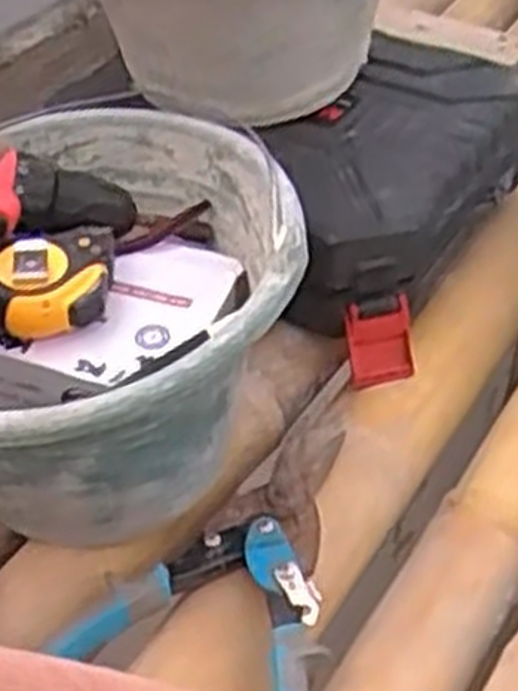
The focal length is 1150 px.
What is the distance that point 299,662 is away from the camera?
1.880ft

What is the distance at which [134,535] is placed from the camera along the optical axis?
0.640 metres

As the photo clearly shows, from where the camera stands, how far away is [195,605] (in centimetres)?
62.2

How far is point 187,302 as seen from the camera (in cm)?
62.2

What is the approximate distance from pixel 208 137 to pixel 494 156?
220 millimetres

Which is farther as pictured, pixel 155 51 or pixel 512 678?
pixel 155 51

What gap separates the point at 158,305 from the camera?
0.621 meters

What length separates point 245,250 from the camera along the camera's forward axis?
0.652m

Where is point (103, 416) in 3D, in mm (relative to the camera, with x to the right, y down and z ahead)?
(-70, 32, 509)

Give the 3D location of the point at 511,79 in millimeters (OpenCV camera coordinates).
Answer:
(172, -182, 813)

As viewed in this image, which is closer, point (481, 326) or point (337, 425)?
point (337, 425)

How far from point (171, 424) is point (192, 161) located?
186mm

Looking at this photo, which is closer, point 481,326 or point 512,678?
point 512,678

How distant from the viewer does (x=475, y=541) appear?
659mm

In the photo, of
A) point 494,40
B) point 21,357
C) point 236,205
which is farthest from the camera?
point 494,40

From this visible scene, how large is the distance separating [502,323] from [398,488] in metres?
0.176

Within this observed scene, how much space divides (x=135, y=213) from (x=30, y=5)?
0.619 metres

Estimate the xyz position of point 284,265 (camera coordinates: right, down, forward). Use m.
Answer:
(0.012, -0.038, 0.556)

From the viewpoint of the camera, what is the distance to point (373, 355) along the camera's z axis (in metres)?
0.732

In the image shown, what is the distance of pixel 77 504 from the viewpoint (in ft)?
1.926

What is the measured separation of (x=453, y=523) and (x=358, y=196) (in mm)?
204

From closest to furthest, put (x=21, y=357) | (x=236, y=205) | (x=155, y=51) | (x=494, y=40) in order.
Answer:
(x=21, y=357) → (x=236, y=205) → (x=155, y=51) → (x=494, y=40)

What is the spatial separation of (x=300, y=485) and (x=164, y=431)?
0.408ft
